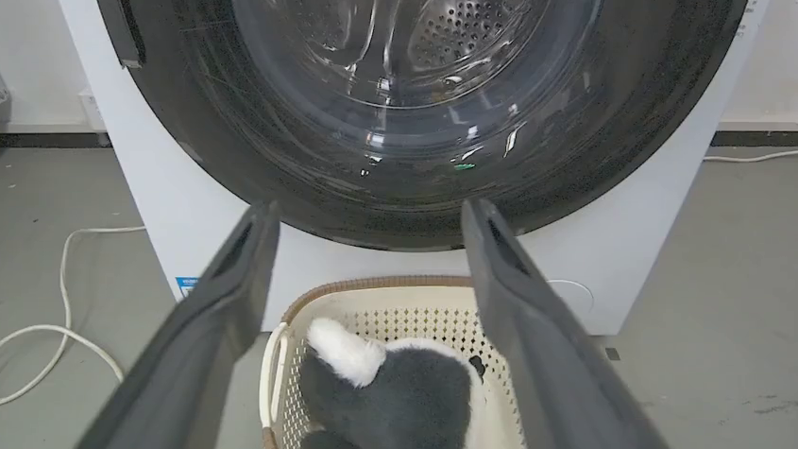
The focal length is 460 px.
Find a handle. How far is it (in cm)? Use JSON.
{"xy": [119, 28], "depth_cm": 35.5}
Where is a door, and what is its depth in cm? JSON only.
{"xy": [661, 48], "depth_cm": 35.4}
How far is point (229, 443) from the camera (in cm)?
55.5
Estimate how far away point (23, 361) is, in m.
0.657
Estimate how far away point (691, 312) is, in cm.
69.8
